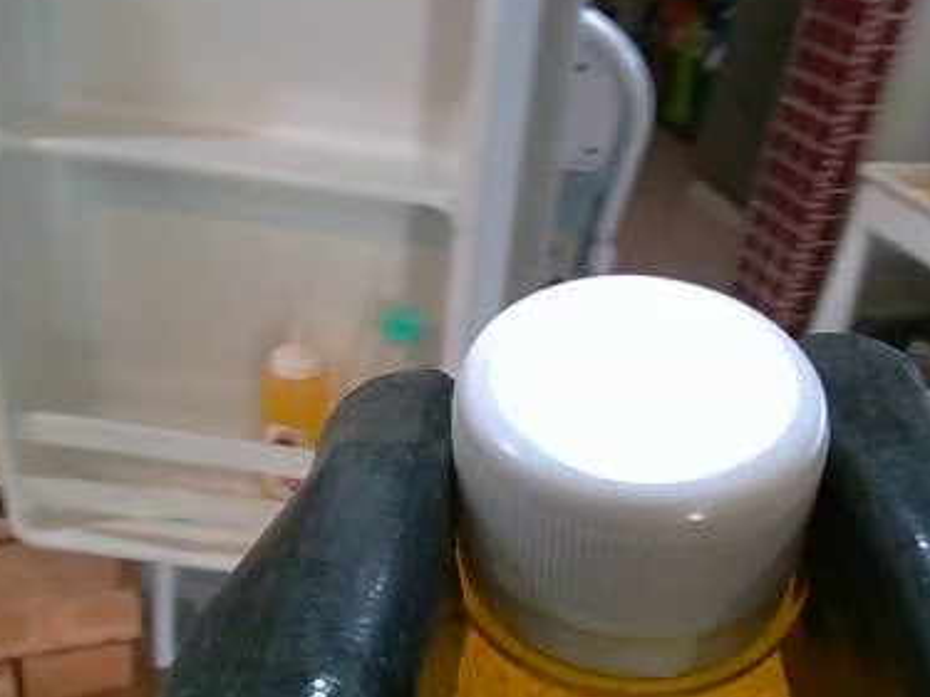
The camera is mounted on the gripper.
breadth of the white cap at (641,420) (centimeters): 2.5
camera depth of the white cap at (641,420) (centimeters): 7.1
